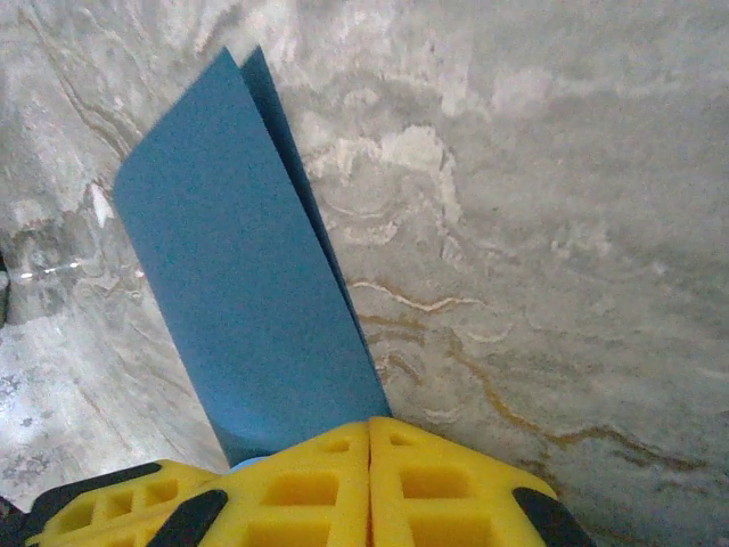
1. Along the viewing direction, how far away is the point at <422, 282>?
That's 3.1 inches.
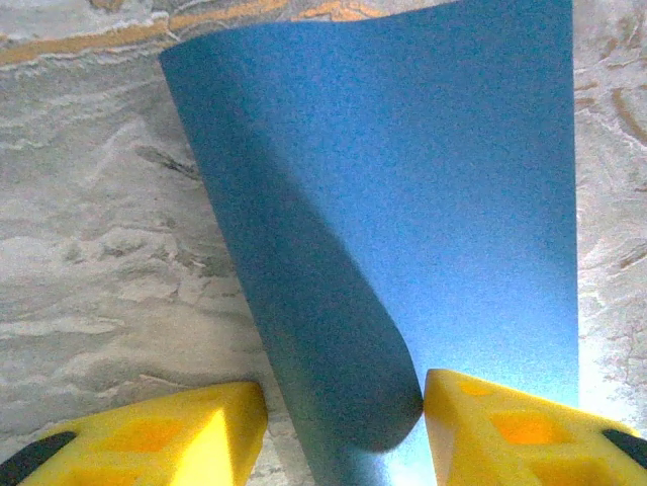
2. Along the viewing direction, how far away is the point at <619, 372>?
That's 5.2 inches.
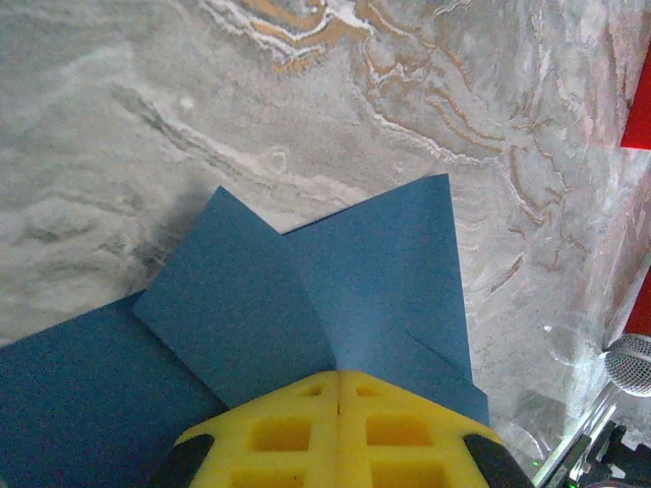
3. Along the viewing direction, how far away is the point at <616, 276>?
That's 11.9 inches.
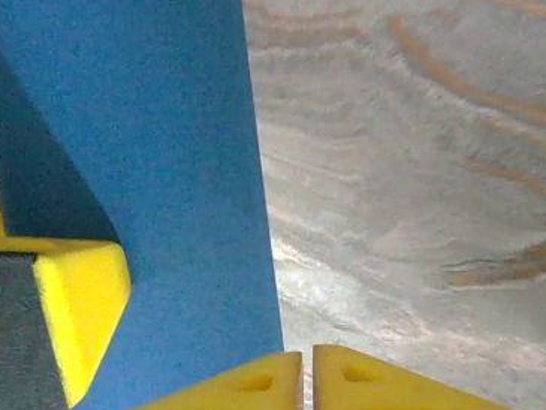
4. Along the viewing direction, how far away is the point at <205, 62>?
That's 5.5 inches.
